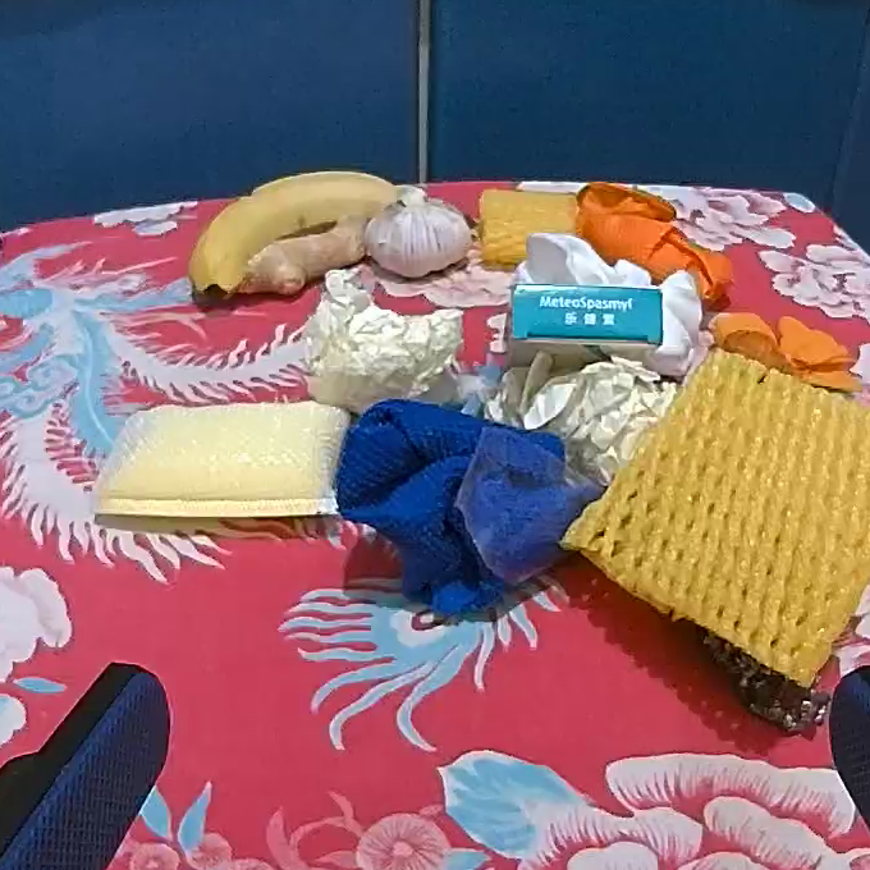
Would you need to add to the yellow sponge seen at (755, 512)'s x-coordinate to reach the centre's x? no
Should the operator aim the camera further left or right to push the yellow sponge out of the frame sooner? left
Using a camera frame where z increases straight out from the lens, is the z value of the yellow sponge larger than that of the garlic bulb? no
If the photo is rotated 90 degrees clockwise, which ends up farther left: the banana or the yellow sponge? the yellow sponge
